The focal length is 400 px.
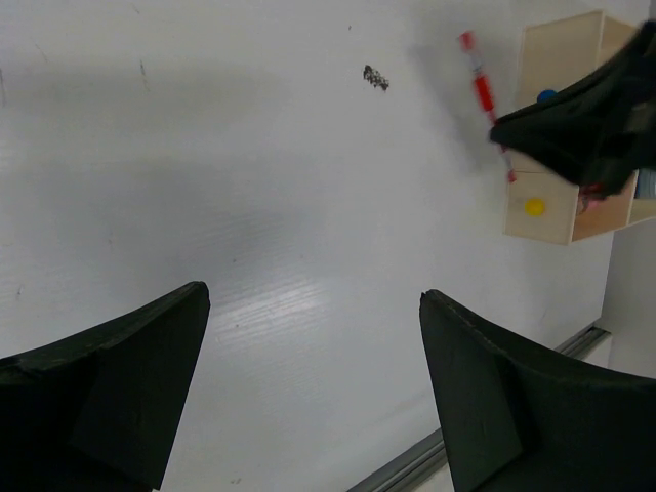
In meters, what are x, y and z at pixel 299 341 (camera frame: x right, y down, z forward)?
(-0.023, 0.074, 0.325)

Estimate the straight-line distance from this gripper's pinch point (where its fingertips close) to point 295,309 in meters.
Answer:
0.170

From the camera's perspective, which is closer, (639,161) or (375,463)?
(639,161)

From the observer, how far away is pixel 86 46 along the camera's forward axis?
0.667 ft

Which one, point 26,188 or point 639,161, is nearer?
point 26,188

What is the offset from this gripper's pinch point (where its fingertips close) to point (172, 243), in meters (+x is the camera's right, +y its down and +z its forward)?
(-0.090, -0.021, 0.099)

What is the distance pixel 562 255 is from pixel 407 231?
1.116 ft

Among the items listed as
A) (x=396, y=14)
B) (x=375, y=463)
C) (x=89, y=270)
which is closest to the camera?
(x=89, y=270)

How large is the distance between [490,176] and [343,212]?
203mm

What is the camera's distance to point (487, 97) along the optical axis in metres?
0.306

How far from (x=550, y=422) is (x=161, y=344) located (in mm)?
94

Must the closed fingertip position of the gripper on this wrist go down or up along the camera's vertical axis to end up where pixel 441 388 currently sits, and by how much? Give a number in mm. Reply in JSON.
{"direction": "down", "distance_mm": 25}

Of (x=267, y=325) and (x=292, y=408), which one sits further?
(x=292, y=408)

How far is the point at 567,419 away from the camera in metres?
0.057

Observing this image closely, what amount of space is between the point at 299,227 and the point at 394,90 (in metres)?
0.140

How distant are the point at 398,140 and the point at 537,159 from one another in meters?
0.111

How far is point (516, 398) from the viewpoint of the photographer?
0.238ft

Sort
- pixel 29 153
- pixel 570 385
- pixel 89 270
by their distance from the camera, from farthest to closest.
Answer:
pixel 89 270 → pixel 29 153 → pixel 570 385

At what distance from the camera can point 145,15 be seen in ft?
0.707

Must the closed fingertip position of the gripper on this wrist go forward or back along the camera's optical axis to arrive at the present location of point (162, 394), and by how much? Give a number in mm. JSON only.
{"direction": "back", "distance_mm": 38}

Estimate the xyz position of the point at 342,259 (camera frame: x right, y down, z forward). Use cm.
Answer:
(1.2, 0.8, 33.4)

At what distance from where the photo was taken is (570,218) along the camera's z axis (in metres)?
0.409

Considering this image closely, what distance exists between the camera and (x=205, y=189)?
0.834ft

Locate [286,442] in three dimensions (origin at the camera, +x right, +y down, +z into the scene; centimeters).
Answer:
(-3.5, 16.3, 33.8)

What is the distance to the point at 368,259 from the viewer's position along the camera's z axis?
35.2 centimetres

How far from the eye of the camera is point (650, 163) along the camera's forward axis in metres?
0.241

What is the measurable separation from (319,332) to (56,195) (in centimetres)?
20.9
